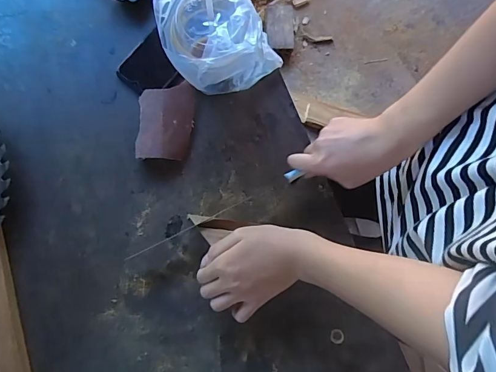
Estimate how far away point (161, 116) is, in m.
0.491
